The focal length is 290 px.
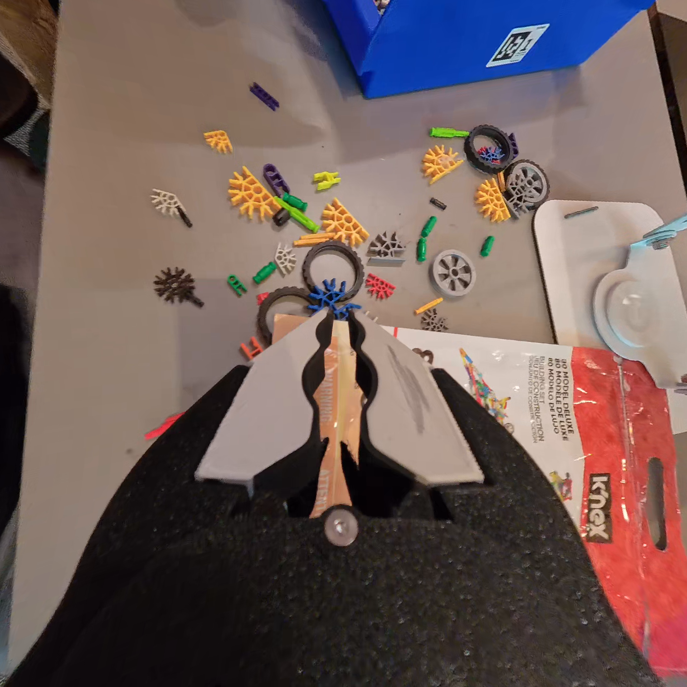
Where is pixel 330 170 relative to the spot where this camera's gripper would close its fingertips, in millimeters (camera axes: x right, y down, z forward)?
(-11, -118, 69)

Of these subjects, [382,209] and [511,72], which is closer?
[382,209]

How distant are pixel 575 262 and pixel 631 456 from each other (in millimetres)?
173

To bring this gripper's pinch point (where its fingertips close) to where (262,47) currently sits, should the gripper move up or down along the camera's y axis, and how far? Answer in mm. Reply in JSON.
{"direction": "up", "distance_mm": 212}

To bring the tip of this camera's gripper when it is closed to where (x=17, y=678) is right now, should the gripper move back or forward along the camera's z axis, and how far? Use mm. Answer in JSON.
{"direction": "back", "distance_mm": 113}

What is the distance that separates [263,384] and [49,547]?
6.81 inches

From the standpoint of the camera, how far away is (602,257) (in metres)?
0.273

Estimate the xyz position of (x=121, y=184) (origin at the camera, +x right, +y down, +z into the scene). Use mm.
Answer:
(-142, -101, 184)

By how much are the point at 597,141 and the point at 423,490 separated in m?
0.416

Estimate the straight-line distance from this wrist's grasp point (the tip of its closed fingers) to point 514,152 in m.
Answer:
0.250

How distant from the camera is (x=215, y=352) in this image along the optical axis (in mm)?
185

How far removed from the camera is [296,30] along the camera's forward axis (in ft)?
0.755

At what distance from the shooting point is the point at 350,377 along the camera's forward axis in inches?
7.61

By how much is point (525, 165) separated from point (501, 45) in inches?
3.63

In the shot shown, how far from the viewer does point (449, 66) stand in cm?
23.6

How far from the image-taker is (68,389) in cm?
16.3

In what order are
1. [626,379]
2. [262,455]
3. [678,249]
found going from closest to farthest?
1. [262,455]
2. [626,379]
3. [678,249]

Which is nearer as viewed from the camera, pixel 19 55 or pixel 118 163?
pixel 118 163

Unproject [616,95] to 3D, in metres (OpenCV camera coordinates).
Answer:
(0.298, -0.271, 0.315)

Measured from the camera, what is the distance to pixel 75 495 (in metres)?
0.157

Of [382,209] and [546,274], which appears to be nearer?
[382,209]

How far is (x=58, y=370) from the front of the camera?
16.3 centimetres

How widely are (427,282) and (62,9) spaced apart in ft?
1.006

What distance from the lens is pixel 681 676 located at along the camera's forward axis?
0.768 ft

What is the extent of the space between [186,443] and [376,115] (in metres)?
0.278

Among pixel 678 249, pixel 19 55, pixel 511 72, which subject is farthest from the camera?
pixel 19 55

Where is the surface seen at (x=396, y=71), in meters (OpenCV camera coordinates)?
(0.040, -0.207, 0.219)
